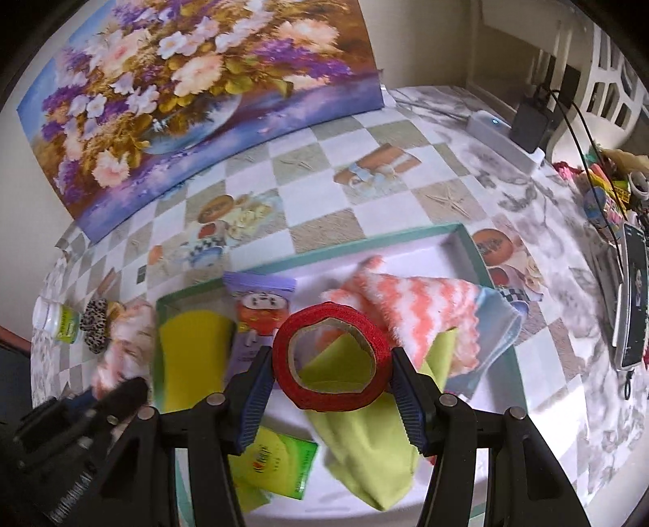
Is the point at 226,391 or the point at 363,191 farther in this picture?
the point at 363,191

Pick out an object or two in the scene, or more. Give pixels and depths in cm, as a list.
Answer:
- flower painting (195, 93): 22.8 cm
- teal-rimmed tray (390, 239): 19.4 cm
- red tape roll (331, 357): 12.7 cm
- lime green cloth (365, 442): 12.1 cm
- yellow sponge (191, 357): 17.3 cm
- orange-and-white striped cloth (418, 308): 13.0 cm

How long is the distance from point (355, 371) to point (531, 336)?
0.559 feet

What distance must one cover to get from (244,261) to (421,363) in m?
0.19

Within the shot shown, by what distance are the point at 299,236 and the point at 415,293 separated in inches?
5.49

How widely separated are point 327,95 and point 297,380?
14.08 inches

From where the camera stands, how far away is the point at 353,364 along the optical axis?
12.6 cm

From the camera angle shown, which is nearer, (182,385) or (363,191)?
(182,385)

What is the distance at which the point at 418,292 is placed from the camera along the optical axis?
136mm

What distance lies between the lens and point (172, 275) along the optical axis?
0.827 feet

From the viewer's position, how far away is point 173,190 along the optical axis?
0.32m

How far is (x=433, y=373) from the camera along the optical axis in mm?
128

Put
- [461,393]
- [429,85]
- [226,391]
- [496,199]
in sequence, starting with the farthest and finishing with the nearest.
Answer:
[429,85] → [496,199] → [461,393] → [226,391]

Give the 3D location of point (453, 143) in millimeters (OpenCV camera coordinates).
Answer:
(164, -187, 259)

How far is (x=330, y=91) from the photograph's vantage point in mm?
275

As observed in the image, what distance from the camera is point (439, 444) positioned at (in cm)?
6.0

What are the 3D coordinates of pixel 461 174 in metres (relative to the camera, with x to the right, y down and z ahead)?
(0.154, -0.129, 0.238)

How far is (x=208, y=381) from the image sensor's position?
0.542 feet
